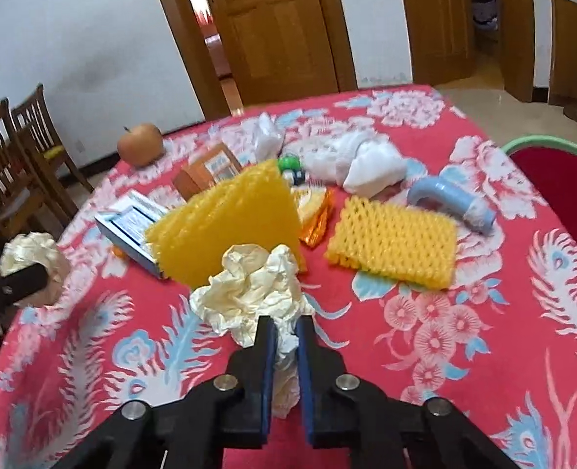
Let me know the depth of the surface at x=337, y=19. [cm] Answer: 138 cm
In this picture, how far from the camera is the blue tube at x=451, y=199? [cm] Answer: 19 cm
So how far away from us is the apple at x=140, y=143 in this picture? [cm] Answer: 39 cm
